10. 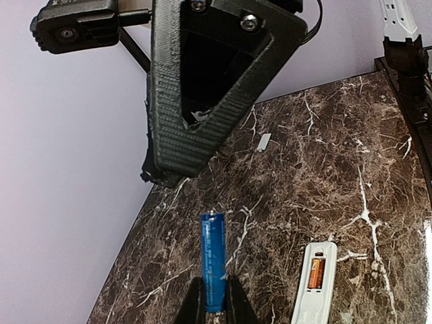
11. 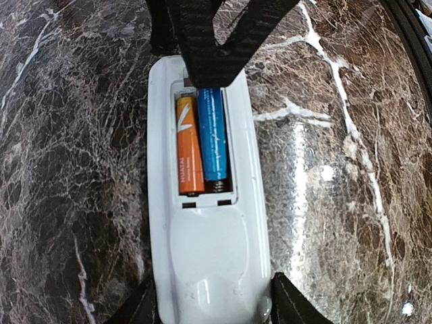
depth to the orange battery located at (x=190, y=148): 94 millimetres
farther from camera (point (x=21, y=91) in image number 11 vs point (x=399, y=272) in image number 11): point (x=21, y=91) in image number 11
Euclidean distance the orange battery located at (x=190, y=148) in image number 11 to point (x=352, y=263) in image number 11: 104 millimetres
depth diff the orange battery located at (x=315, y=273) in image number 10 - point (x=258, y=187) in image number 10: -201 millimetres
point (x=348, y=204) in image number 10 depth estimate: 328 millimetres
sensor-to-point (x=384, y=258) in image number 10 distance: 237 millimetres
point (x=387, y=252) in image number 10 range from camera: 240 millimetres
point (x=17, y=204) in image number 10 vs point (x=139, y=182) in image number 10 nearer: point (x=17, y=204) in image number 10
